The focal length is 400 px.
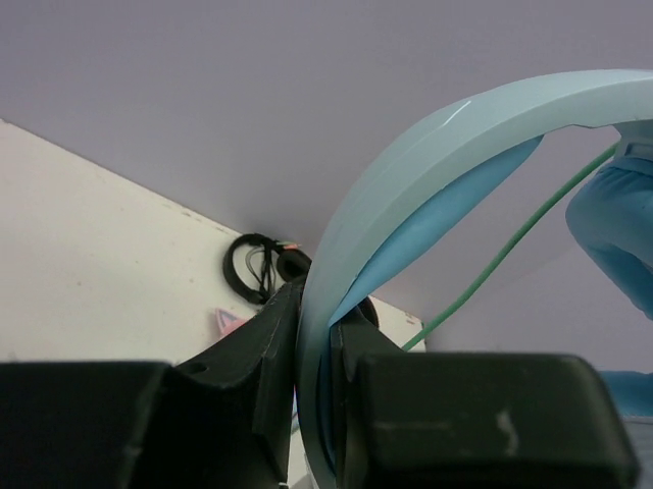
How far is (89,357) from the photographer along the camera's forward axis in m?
0.55

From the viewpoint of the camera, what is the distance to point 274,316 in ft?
0.36

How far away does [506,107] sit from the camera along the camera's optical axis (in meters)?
0.09

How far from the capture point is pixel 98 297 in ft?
1.98

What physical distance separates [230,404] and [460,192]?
6.9 centimetres

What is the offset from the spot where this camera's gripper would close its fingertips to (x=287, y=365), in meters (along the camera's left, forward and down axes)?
(0.005, -0.044, 0.014)

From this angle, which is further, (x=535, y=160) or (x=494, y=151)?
(x=535, y=160)

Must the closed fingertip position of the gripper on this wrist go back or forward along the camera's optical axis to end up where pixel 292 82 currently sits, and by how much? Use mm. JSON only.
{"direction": "forward", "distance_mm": 467}

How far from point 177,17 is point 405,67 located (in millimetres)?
335

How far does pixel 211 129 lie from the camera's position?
67.7 cm

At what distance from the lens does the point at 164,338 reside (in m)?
0.63

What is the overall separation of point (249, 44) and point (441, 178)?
0.58 m

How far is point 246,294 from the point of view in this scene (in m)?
0.75

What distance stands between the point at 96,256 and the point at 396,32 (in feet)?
1.89

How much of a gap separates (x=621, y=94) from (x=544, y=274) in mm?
936

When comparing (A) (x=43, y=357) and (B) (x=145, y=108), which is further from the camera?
(B) (x=145, y=108)

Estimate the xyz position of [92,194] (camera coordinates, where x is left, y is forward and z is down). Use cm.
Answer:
(41.4, 69.0, -9.7)

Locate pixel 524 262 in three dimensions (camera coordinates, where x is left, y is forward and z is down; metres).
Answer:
(-0.452, 0.916, 0.029)

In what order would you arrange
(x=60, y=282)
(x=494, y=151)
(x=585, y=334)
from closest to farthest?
(x=494, y=151) → (x=60, y=282) → (x=585, y=334)

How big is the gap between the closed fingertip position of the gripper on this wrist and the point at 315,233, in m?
0.71

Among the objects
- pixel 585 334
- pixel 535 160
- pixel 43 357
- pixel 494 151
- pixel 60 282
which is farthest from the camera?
pixel 585 334

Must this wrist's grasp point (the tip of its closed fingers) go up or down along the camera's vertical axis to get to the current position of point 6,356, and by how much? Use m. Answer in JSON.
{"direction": "down", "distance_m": 0.118}

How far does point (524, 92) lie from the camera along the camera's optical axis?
8.7 cm

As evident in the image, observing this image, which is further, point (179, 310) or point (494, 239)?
point (494, 239)

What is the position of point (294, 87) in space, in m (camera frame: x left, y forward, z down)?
(0.055, 0.622, -0.255)

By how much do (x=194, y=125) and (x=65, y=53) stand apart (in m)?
0.20

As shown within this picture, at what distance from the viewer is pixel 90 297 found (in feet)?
1.95
